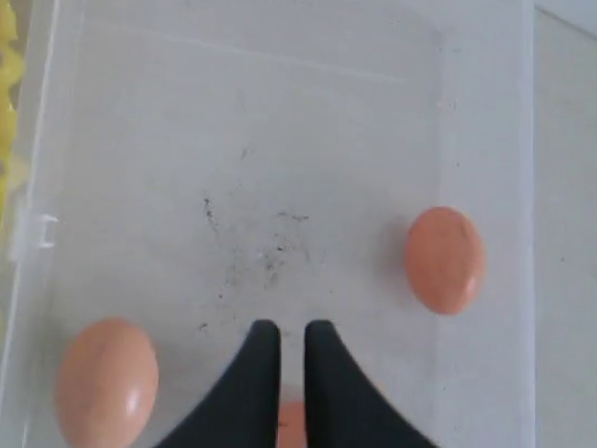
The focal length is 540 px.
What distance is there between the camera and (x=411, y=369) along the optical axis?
12.56 inches

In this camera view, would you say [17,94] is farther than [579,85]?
No

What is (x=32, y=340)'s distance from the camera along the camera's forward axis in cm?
26.9

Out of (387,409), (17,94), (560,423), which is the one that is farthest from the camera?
(560,423)

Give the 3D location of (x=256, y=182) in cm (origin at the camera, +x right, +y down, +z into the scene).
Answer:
(-2.4, -2.4, 31.3)

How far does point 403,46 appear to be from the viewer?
356 millimetres

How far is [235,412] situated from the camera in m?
0.081

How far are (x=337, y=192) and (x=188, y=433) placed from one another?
0.256 m

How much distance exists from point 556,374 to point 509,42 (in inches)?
8.82

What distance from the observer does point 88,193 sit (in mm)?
288

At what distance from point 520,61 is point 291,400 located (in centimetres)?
27.4

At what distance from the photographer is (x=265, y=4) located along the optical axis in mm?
334

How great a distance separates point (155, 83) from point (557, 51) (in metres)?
0.282

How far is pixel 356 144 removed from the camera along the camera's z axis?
33.4 centimetres

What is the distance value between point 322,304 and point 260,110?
4.68 inches

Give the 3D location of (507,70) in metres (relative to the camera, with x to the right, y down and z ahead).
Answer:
(0.143, -0.106, 0.375)

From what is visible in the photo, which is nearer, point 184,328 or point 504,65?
point 184,328

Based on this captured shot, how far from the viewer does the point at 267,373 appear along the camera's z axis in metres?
0.093

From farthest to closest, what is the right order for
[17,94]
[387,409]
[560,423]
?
[560,423] > [17,94] > [387,409]

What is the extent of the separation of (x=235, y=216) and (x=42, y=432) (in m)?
0.141

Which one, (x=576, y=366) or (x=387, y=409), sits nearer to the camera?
(x=387, y=409)

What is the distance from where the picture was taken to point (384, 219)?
13.00 inches

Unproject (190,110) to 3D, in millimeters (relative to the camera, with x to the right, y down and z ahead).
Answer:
(-62, -65, 310)
